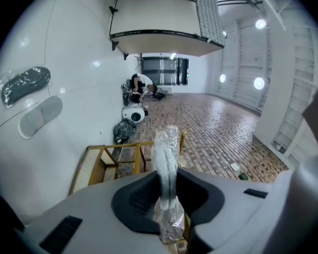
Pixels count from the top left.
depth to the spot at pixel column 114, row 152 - 98 cm
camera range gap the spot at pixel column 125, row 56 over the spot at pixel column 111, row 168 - 76 cm
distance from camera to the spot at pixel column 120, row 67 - 132 cm
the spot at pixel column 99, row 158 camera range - 47 cm
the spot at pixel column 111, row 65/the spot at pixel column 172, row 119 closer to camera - the spot at pixel column 111, row 65
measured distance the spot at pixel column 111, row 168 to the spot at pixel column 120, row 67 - 167 cm
